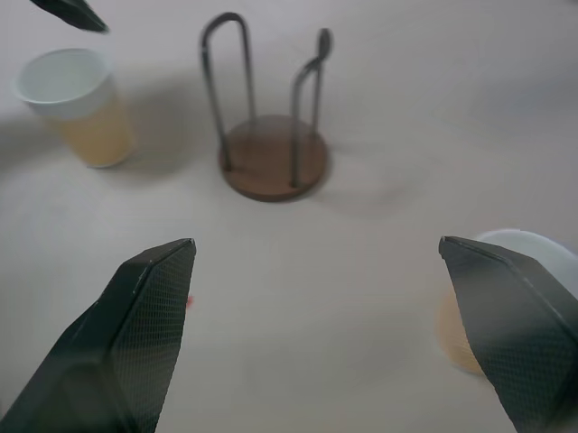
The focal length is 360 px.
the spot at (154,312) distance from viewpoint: 7 centimetres.
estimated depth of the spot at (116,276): 7 centimetres.
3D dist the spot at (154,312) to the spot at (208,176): 28 centimetres.
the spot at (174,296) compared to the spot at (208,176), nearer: The spot at (174,296).
